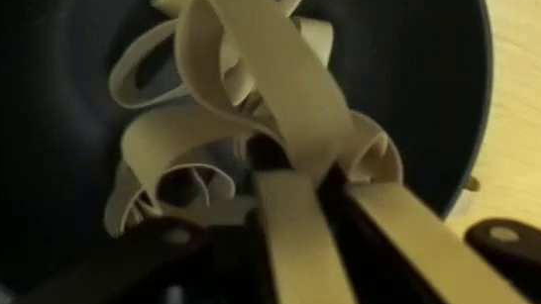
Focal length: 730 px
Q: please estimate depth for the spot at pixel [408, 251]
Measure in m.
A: 0.119
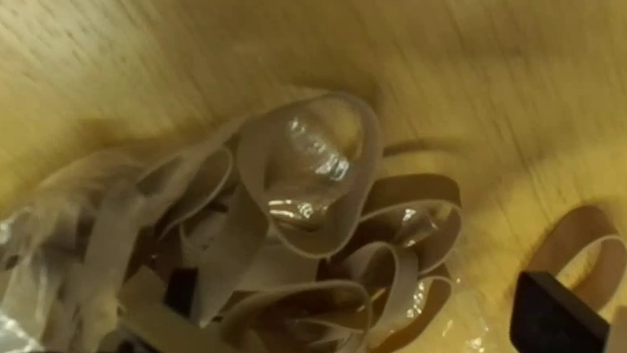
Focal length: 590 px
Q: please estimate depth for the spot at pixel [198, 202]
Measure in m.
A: 0.161
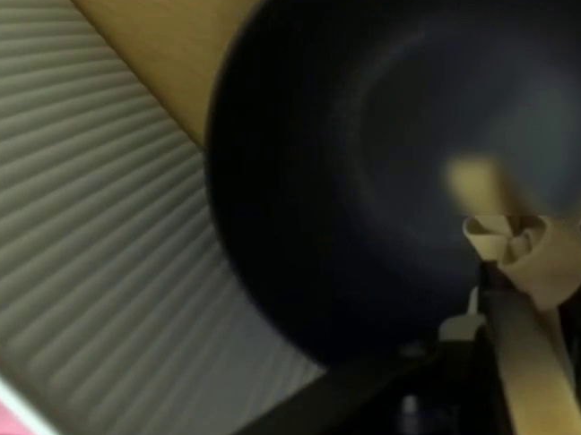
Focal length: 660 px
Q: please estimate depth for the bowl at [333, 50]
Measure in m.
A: 0.253
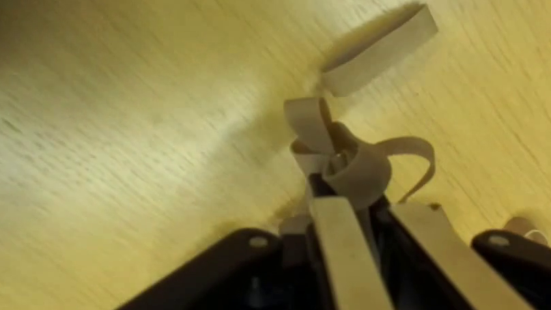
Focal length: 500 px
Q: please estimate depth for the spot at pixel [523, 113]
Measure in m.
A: 0.252
